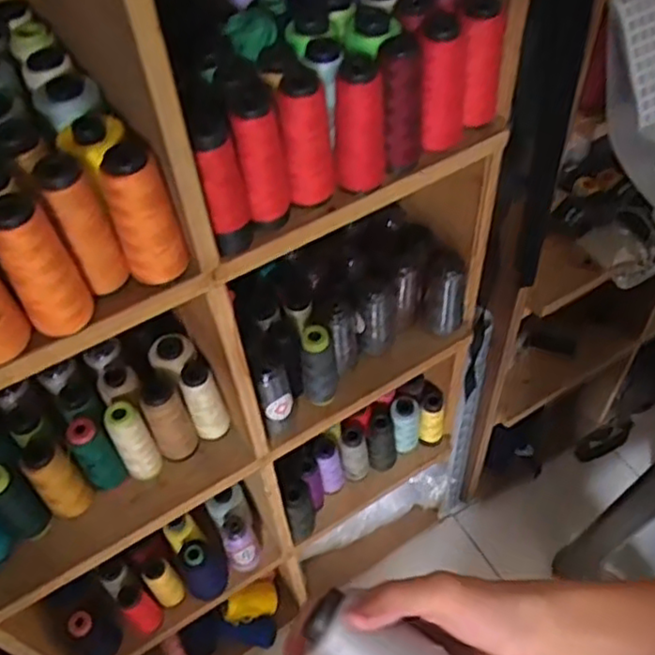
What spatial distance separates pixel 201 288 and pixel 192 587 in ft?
1.94

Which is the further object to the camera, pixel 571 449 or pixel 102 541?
pixel 571 449

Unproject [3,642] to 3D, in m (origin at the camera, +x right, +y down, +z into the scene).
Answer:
(-0.359, 0.348, 0.741)

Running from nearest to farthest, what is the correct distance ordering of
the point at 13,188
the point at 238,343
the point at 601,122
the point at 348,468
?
the point at 13,188, the point at 238,343, the point at 601,122, the point at 348,468

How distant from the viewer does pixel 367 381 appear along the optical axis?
0.84 metres

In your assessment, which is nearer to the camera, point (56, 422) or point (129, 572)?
point (56, 422)

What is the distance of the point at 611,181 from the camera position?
1007mm

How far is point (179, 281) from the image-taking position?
21.32 inches

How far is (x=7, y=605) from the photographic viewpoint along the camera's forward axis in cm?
68.9

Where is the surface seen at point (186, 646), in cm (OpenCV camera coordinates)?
(-25.4, 57.4, 120.6)

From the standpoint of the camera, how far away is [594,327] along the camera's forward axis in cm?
135.9

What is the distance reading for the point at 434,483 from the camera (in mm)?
1226

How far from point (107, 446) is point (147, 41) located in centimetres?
45.9

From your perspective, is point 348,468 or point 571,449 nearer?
point 348,468

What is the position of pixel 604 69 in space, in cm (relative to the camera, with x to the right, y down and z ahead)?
(26.8, -24.9, 64.7)

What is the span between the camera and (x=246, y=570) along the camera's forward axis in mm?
1011

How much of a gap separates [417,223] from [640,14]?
13.47 inches

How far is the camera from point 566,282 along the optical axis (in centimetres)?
95.3

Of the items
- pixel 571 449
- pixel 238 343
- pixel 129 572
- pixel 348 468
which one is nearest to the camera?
pixel 238 343

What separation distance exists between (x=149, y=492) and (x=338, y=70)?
1.685ft

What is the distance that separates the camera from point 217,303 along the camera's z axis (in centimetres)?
58.4

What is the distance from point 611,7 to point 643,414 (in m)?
1.09

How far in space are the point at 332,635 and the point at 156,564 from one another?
0.67 meters
